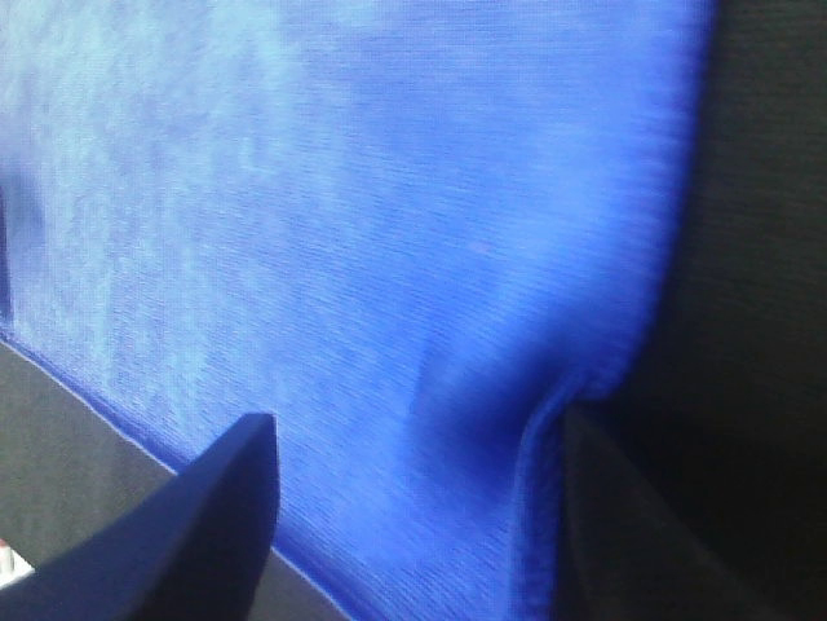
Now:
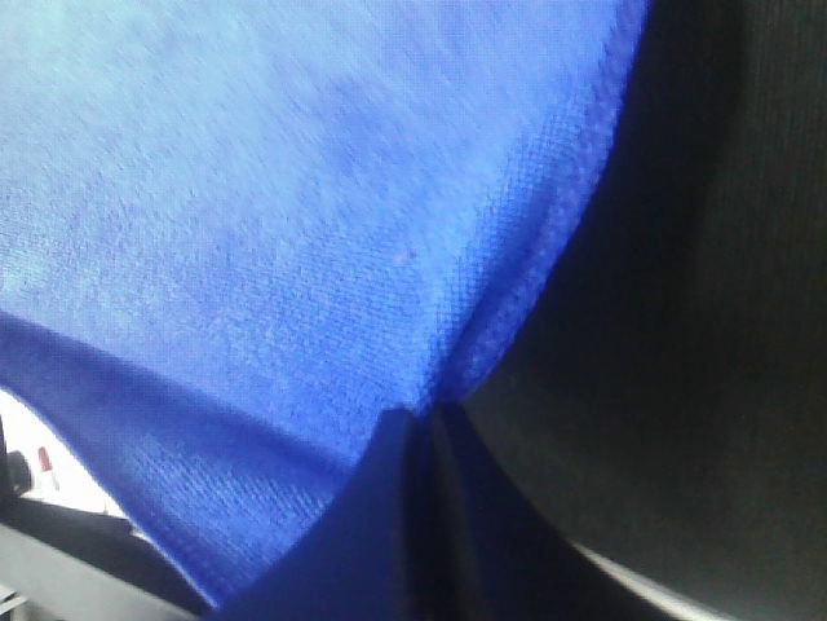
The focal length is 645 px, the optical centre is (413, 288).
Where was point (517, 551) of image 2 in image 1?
on the gripper
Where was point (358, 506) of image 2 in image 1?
on the gripper
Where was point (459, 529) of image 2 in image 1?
on the gripper
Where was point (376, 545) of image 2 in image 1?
on the gripper
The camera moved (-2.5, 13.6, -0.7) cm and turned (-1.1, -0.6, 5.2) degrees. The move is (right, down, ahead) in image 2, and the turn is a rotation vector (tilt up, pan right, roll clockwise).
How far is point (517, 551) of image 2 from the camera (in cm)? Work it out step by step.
Same point in image 1: it moves with the camera, so can't triangulate
Depth by eye ≈ 7.2 cm
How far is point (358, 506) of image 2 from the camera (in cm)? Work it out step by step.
Same point in image 1: it moves with the camera, so can't triangulate
Depth by eye ≈ 8.3 cm
